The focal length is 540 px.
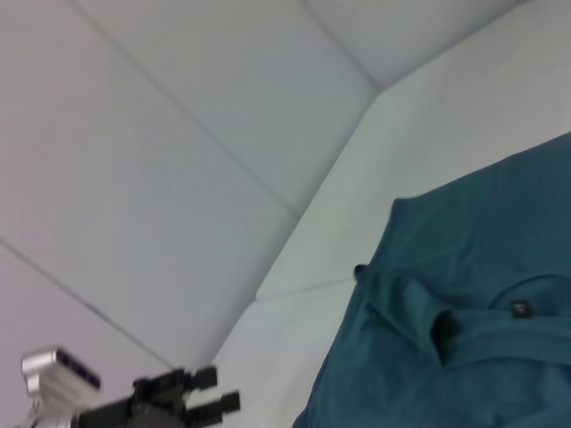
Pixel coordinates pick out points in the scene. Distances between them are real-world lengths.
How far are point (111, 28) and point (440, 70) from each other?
629 millimetres

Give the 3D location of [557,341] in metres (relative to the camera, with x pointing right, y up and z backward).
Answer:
(0.202, -0.097, -0.416)

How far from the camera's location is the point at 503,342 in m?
0.459

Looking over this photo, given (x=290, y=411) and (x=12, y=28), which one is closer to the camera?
(x=290, y=411)

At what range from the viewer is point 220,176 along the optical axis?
1078 mm

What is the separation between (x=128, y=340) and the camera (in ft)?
3.116

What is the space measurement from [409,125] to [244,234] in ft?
1.265

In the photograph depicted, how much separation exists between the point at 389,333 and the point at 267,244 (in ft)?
1.791

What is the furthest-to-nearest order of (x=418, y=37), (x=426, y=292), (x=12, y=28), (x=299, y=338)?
1. (x=418, y=37)
2. (x=12, y=28)
3. (x=299, y=338)
4. (x=426, y=292)

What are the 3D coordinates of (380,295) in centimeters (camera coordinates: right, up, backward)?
(10.3, -9.3, -62.6)

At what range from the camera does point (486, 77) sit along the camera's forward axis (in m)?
0.878

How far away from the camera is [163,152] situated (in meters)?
1.022

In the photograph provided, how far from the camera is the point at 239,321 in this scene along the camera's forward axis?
3.324 ft

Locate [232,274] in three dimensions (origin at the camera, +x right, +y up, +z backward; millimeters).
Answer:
(-117, -116, -1064)

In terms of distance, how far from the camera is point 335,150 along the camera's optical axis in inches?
48.45

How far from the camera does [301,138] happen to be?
1.188 meters

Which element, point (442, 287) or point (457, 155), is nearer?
point (442, 287)

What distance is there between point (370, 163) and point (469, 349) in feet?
1.939

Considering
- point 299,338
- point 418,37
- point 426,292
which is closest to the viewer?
point 426,292

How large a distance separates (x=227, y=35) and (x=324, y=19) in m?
0.236

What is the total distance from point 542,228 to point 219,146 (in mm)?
700

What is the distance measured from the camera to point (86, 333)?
0.917m

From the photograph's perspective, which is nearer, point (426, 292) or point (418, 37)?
point (426, 292)
